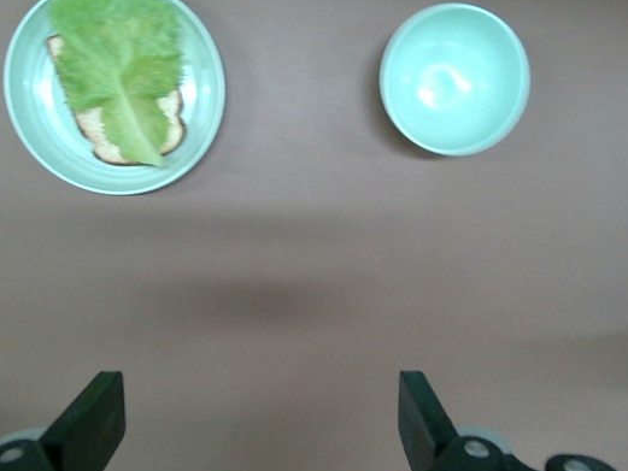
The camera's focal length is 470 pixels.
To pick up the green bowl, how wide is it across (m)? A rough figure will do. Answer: 0.14
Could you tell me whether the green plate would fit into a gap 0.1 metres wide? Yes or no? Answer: No
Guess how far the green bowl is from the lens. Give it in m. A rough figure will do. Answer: 0.46
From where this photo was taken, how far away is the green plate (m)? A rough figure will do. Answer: 0.43
